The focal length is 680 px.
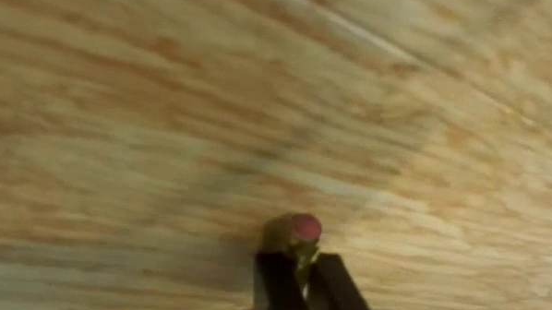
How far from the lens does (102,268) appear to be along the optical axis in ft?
0.47

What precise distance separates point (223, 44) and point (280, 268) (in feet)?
0.22

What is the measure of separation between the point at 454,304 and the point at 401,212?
8.2 cm

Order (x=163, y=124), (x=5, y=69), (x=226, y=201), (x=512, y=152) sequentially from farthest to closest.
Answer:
(x=512, y=152) → (x=226, y=201) → (x=163, y=124) → (x=5, y=69)

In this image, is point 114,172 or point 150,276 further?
point 150,276

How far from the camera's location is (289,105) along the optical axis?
125 mm

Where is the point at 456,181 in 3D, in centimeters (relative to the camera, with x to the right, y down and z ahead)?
(4.2, 0.7, 17.1)

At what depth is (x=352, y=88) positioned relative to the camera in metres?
0.13

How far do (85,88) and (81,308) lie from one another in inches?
2.82

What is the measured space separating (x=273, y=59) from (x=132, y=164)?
1.24 inches

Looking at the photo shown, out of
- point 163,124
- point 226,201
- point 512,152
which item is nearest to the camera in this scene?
point 163,124

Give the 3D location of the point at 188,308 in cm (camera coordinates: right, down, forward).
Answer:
(-2.3, 4.0, 17.4)

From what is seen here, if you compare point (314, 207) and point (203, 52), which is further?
point (314, 207)

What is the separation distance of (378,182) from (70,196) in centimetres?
7.0

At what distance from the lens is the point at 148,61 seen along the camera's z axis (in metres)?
0.10

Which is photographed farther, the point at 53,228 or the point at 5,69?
the point at 53,228

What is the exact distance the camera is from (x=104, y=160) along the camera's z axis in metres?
0.12

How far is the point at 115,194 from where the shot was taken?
127mm

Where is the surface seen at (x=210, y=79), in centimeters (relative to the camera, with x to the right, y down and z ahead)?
(-1.1, -1.2, 11.3)

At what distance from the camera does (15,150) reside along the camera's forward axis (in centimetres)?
10.8

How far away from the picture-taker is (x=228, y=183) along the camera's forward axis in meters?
0.14

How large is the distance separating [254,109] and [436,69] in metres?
0.04

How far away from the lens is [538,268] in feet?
0.78
